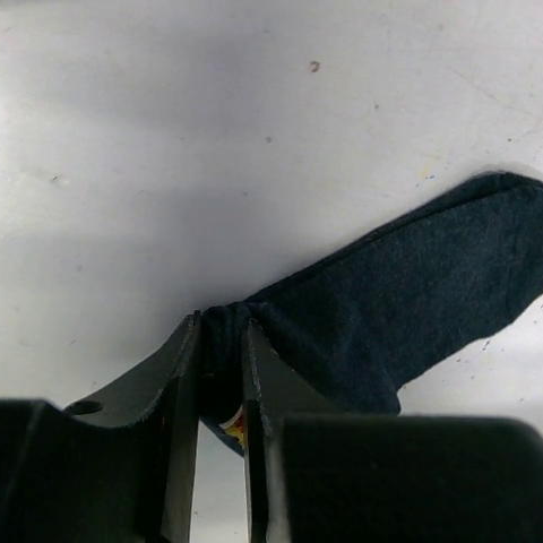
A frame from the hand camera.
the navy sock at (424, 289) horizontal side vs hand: Right.
